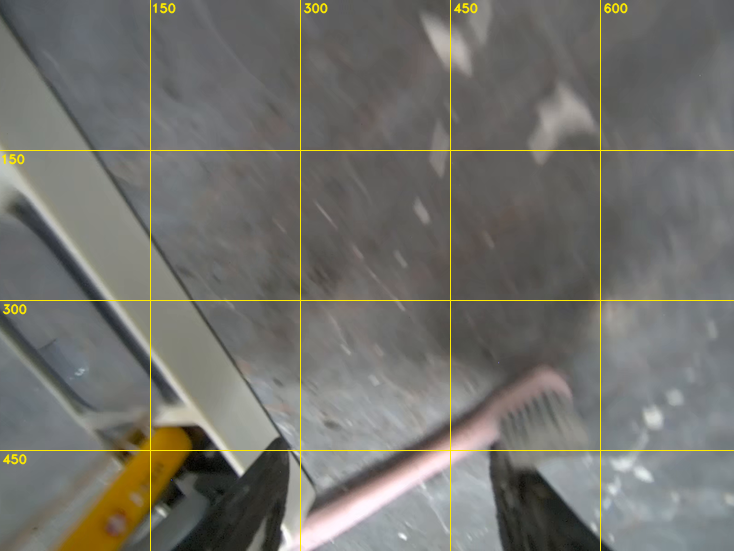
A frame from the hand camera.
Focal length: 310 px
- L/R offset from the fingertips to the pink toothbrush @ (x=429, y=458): Right 11 mm
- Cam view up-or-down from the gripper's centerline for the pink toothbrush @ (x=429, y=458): Down
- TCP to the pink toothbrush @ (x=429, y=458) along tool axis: 8 mm
